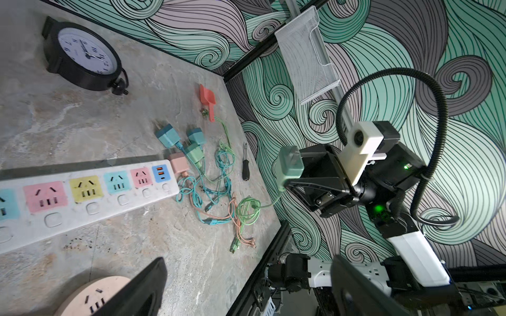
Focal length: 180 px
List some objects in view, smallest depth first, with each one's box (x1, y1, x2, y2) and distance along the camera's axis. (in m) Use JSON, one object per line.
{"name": "round power strip", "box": [55, 276, 130, 316], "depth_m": 0.234}
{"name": "black round clock", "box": [42, 17, 128, 95], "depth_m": 0.318}
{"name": "white power strip", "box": [0, 160, 179, 254], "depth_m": 0.320}
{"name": "blue charger", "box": [155, 124, 184, 152], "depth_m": 0.431}
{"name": "pink charger", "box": [168, 152, 189, 179], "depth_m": 0.432}
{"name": "blue charger", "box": [187, 128, 206, 149], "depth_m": 0.514}
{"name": "pink cable", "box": [228, 192, 256, 248], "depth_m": 0.581}
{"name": "green cable", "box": [236, 193, 282, 225], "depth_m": 0.611}
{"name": "green cable", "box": [203, 117, 236, 183], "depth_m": 0.612}
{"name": "red plastic scoop", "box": [200, 84, 216, 122], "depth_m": 0.621}
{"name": "blue cable", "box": [176, 149, 235, 225], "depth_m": 0.629}
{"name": "white mesh basket", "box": [275, 6, 340, 104], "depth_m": 0.658}
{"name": "black screwdriver", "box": [242, 142, 250, 181], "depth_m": 0.695}

